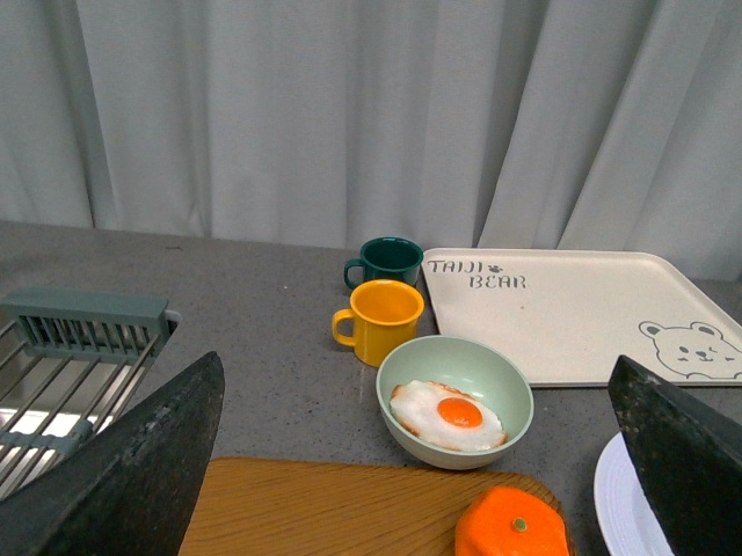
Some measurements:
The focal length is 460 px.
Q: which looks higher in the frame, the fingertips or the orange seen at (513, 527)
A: The fingertips are higher in the frame.
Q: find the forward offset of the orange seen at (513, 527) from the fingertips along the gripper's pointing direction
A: I'd say 9.1 cm.
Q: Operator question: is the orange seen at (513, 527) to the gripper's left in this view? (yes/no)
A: no
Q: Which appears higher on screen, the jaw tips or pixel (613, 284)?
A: Pixel (613, 284) is higher in the picture.
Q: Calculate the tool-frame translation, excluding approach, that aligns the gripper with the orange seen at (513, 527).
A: Shift 7.8 cm to the right and 20.4 cm down.
